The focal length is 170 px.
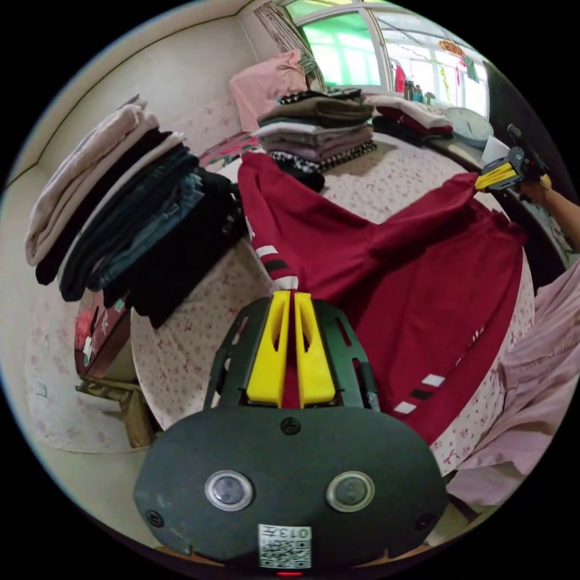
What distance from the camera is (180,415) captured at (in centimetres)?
24.8

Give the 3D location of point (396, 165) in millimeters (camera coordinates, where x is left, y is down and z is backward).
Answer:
(-335, -415, -392)

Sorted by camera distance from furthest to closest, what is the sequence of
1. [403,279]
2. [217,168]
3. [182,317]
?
[217,168] > [182,317] > [403,279]

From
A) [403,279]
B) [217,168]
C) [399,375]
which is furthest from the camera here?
[217,168]

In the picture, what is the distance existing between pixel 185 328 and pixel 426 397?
457 mm

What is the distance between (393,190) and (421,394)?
449 mm

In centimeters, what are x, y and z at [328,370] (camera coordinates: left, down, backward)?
(-1.6, 3.4, -7.1)

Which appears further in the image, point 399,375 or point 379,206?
point 379,206

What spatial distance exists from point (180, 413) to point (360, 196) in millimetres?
640

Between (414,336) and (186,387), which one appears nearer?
(414,336)

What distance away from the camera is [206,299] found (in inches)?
13.67

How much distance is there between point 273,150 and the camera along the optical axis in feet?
1.596

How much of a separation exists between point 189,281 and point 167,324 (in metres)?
0.129

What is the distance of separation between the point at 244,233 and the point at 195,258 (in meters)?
0.135

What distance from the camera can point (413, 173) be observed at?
1.175 feet

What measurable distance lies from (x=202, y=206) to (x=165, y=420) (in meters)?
0.473

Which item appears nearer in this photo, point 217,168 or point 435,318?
point 435,318

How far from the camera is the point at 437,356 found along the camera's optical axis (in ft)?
0.578

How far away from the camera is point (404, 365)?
0.190 m

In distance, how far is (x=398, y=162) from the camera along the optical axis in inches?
15.66

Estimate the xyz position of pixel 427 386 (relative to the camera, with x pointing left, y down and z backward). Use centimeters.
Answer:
(-18.1, 12.4, -16.2)

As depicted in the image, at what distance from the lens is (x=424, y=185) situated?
32.9cm

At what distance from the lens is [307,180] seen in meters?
0.365
